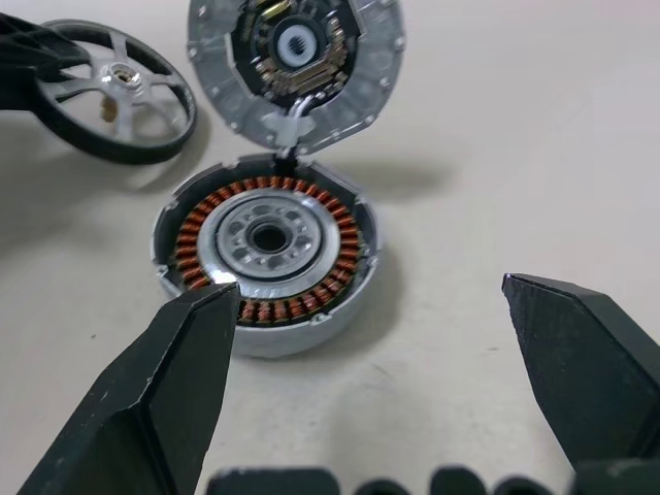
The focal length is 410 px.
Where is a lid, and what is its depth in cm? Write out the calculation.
Location: (296, 72)
Edges: (198, 77), (396, 77)
Size in the image = 396 - 198 = 198 px
True size ~ 8.8 cm
Distance = focal length * true size / size in the image = 410 * 8.8 / 198 = 18.2 cm
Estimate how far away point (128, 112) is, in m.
0.208
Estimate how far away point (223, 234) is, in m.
0.171
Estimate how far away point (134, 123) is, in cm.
24.2
